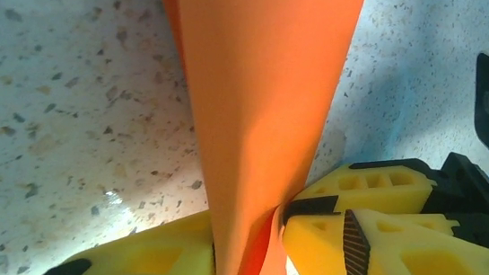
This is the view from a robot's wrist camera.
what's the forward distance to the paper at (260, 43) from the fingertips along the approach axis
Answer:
About 1.3 in
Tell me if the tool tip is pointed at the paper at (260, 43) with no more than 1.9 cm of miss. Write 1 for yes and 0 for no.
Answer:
0
